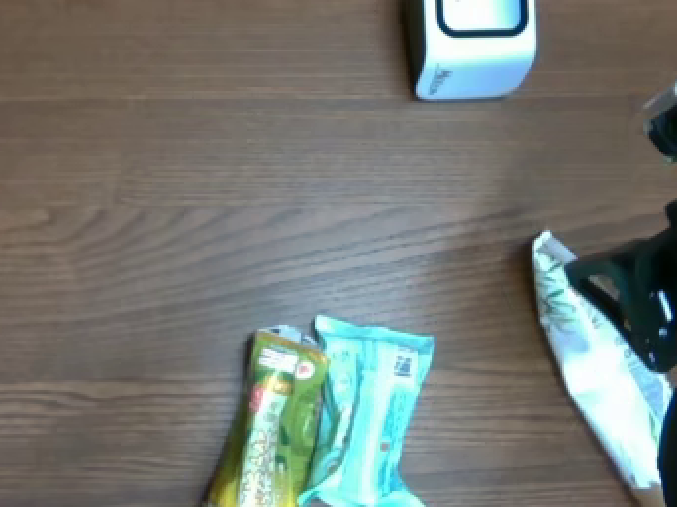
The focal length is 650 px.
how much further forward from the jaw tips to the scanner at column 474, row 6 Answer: 0.427m in the pointing direction.
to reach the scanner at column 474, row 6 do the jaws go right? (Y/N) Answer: Y
